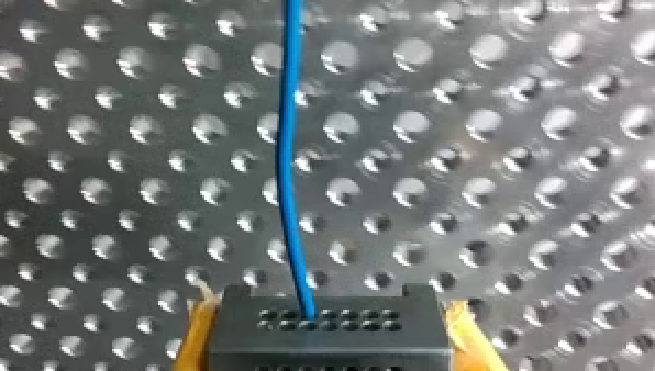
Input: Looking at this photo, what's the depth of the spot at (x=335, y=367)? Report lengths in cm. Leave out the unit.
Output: 10.5
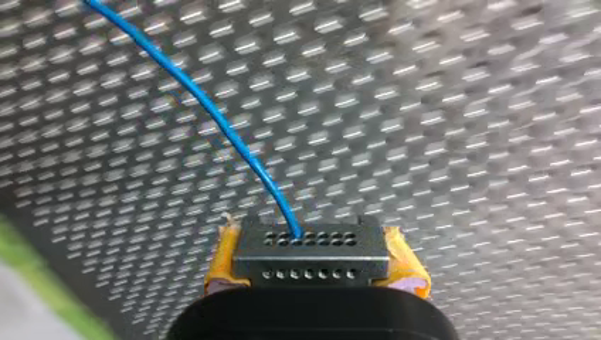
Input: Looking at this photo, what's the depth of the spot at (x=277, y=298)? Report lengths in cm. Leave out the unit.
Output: 8.1
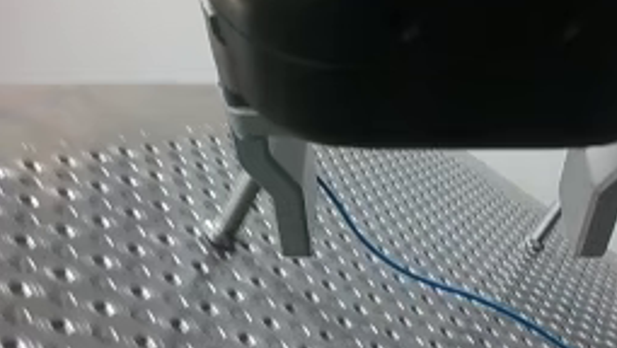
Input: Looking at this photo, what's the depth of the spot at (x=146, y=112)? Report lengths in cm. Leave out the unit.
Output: 44.2
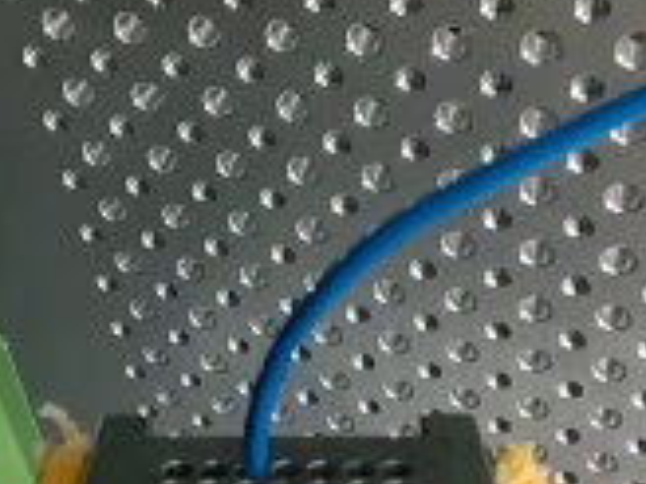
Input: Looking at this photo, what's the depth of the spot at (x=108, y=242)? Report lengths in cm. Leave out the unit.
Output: 34.8
